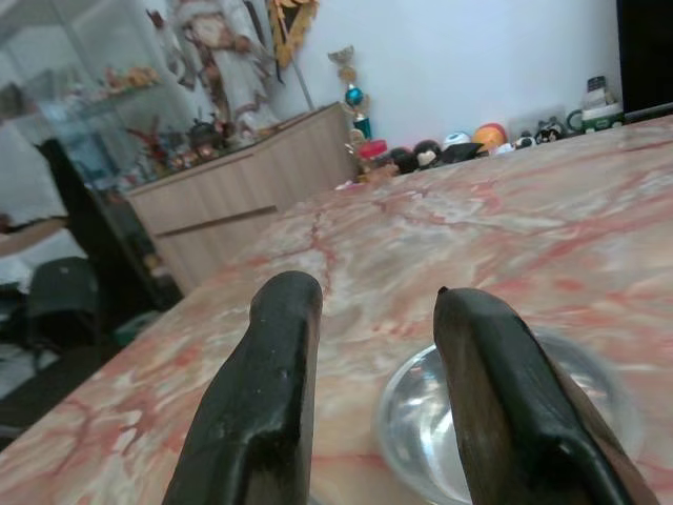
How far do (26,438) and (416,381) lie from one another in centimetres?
50.8

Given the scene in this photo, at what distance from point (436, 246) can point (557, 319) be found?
0.756ft

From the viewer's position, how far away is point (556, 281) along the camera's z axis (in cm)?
42.2

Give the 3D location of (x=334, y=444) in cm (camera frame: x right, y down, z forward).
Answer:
(-0.4, 15.5, 33.1)

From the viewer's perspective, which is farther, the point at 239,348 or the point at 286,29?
the point at 286,29

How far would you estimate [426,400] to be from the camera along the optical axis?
0.997 feet

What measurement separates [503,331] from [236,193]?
1195 mm

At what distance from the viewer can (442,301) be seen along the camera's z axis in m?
0.103

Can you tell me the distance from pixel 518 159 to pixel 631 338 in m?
0.543

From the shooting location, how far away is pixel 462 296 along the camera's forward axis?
94mm

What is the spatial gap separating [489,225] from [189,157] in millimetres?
1000

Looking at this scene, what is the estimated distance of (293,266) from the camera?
0.706 m

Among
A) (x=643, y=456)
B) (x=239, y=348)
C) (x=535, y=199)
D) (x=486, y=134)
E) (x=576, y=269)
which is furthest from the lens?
(x=486, y=134)

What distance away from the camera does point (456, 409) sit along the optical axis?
90 millimetres

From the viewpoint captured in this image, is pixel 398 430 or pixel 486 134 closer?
pixel 398 430

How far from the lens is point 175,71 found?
1.437m

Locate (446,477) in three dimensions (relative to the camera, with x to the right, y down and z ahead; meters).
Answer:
(0.068, 0.146, 0.265)

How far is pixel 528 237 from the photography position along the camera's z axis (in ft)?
1.709

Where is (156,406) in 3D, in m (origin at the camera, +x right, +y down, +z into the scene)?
(-0.207, 0.180, 0.472)

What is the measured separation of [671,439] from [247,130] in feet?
4.508

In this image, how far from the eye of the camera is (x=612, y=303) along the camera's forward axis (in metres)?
0.365

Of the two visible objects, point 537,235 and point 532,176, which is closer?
point 537,235

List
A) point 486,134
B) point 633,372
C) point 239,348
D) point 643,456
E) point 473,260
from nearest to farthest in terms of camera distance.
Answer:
point 239,348 → point 643,456 → point 633,372 → point 473,260 → point 486,134
